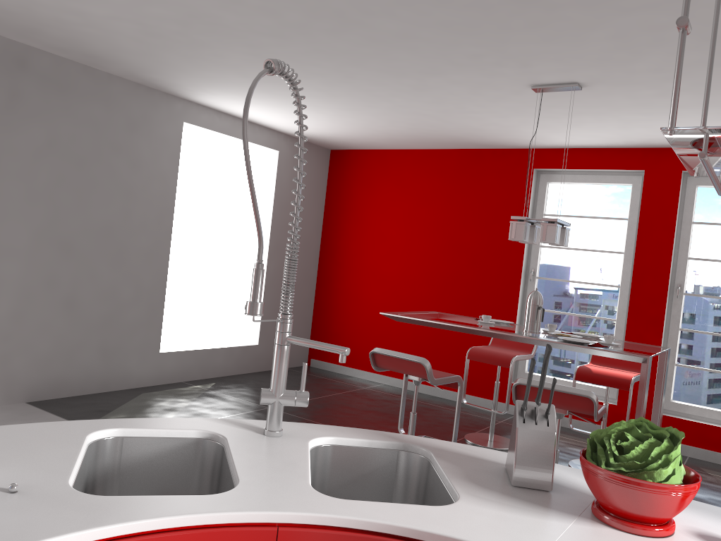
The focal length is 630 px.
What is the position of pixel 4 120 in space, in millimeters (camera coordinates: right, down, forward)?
(-2483, -1044, 4365)

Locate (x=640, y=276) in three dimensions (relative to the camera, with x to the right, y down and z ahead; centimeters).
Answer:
(247, 5, 551)

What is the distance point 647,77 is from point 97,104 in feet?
13.0

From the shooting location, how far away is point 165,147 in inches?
217

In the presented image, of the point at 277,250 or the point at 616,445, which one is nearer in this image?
the point at 616,445

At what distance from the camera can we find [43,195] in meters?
4.65

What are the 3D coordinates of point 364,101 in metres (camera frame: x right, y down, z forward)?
(0.03, -1.35, 5.01)

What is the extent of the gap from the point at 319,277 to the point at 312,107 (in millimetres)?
2552

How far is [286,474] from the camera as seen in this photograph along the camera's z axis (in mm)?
1329

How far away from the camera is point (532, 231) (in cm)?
416

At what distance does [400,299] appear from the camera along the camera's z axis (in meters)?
6.85

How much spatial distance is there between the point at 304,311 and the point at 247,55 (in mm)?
3762

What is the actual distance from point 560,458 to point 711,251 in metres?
2.23

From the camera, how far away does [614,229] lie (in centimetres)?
577

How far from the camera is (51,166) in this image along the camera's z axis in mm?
4677

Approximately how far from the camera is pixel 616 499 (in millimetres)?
1213

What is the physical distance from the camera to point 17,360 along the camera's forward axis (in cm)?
461

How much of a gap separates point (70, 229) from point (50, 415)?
1.41 m

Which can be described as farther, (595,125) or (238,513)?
(595,125)

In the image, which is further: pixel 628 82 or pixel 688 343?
pixel 688 343

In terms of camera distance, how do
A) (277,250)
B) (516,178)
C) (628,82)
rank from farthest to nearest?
(277,250), (516,178), (628,82)

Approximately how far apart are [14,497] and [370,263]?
606 centimetres

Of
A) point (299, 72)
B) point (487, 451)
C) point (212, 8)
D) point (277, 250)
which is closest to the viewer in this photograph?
point (487, 451)
